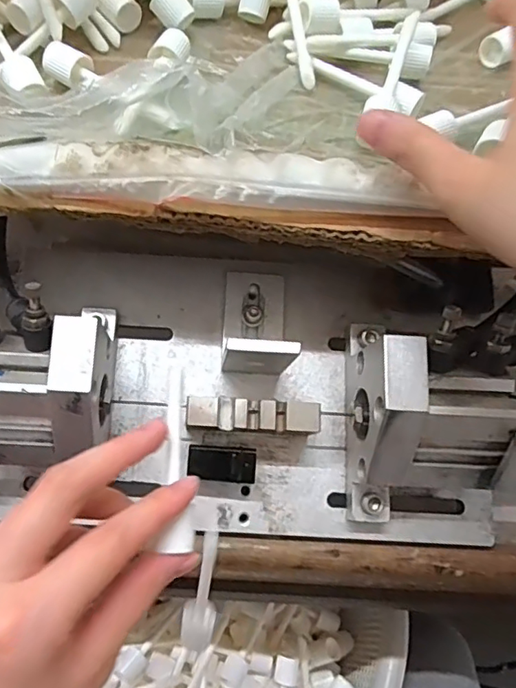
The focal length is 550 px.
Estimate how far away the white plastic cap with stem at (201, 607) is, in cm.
30.7
